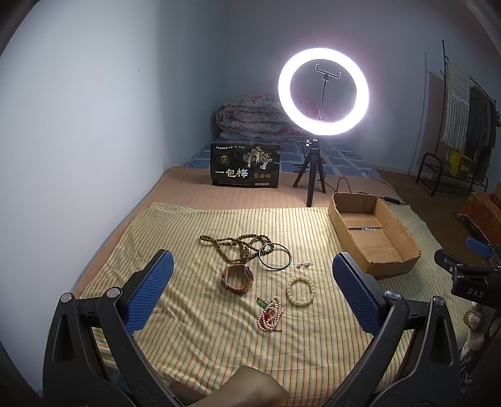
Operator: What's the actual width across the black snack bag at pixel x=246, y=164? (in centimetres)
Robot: 15.0 centimetres
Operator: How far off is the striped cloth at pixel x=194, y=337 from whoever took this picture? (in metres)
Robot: 0.232 metres
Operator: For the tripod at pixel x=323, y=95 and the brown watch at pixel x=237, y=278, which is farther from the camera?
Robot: the tripod
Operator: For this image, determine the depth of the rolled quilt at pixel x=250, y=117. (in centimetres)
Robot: 123.0 centimetres
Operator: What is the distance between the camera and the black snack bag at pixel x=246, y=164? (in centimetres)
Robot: 63.7 centimetres
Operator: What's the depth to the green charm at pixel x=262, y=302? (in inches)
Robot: 11.8 inches
